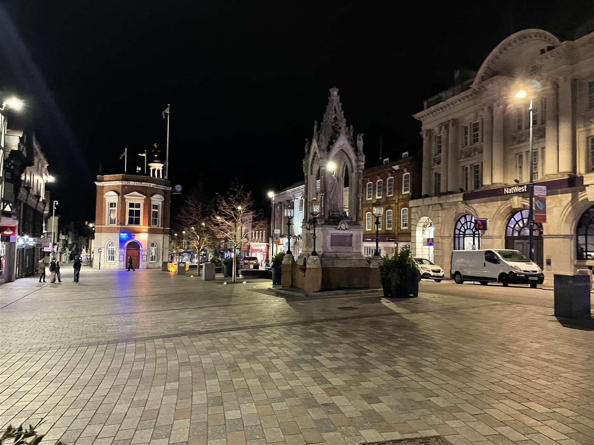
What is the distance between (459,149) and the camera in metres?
35.0

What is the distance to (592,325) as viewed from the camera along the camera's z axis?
29.1 ft

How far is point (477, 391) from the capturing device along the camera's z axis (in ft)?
16.7

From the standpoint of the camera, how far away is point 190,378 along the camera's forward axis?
5.73m

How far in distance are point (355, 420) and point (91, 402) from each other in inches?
123

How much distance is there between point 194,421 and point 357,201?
13353 millimetres

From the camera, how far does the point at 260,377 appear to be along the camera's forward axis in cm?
572

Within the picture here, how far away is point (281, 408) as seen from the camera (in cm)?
464

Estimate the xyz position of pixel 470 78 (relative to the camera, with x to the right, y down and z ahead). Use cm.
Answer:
(1527, -1269, 3641)

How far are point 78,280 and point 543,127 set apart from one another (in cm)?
3202

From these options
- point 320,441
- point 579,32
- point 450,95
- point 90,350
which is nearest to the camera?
point 320,441

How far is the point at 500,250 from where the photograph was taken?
22562 mm

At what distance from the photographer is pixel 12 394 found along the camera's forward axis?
204 inches

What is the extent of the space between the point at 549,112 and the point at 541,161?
3.25 m

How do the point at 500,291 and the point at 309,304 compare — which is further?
the point at 500,291

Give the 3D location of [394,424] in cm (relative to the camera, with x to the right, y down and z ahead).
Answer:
(100, 206, 422)

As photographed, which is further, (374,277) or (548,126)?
(548,126)

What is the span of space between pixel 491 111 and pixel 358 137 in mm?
20148

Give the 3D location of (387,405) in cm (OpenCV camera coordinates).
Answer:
(104, 208, 471)

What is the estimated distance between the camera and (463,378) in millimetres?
5586

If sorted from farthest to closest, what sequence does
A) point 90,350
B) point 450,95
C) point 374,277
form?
point 450,95 → point 374,277 → point 90,350

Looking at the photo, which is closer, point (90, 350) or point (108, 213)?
point (90, 350)

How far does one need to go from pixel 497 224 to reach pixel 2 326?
29758mm
